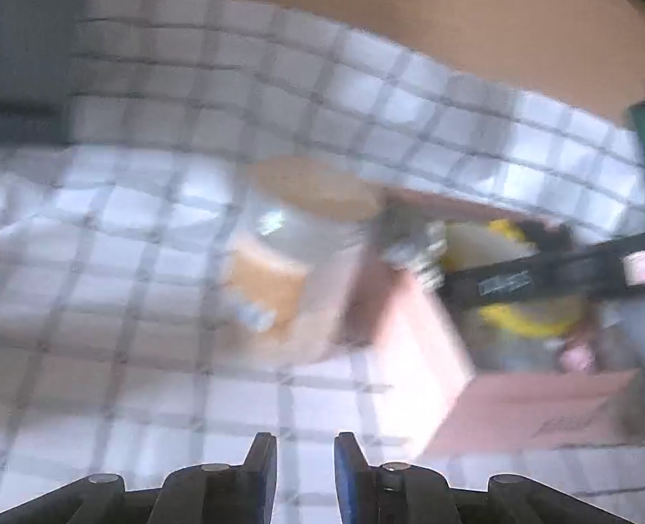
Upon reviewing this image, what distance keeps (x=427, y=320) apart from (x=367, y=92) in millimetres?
203

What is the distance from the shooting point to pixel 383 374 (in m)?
0.306

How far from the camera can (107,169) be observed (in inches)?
14.56

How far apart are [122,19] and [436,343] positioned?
308 mm

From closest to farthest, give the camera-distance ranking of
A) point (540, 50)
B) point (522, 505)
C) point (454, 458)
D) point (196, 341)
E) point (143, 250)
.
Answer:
point (522, 505)
point (454, 458)
point (196, 341)
point (143, 250)
point (540, 50)

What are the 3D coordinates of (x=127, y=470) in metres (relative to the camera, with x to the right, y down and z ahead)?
(-0.096, 0.101, 0.226)

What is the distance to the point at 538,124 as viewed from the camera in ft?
1.457

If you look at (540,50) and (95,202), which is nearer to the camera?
(95,202)

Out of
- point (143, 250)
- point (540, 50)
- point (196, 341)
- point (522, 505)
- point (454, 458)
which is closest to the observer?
point (522, 505)

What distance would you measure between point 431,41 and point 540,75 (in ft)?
0.361

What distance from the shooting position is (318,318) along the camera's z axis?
28.5 centimetres

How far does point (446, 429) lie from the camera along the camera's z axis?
0.257 m

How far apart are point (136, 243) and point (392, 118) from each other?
0.220 m

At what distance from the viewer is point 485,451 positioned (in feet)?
0.926

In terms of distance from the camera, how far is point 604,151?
1.417ft

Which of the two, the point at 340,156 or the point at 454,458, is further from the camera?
the point at 340,156

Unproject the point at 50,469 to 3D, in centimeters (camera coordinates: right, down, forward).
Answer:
(-13.3, 9.9, 21.2)

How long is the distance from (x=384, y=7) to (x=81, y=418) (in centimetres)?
37.1

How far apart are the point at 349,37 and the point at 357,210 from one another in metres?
0.173

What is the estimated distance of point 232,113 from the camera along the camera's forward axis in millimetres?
396

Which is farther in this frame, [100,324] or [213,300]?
[213,300]

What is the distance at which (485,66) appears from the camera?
42.2 centimetres

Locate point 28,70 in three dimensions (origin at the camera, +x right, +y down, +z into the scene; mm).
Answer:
(-168, -116, 251)
